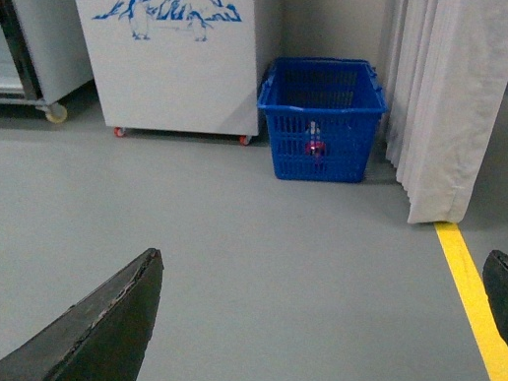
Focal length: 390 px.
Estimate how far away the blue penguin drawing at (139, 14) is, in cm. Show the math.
Actual span ≈ 8.1 cm
Endpoints: (122, 13), (151, 16)
Span in the image = √((151 - 122)² + (16 - 13)²) = 29 px
Distance = focal length · actual span / span in the image = 390 · 8.1 / 29 = 108.9 cm
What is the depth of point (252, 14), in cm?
99.4
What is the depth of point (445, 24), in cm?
73.9
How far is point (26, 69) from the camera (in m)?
1.173
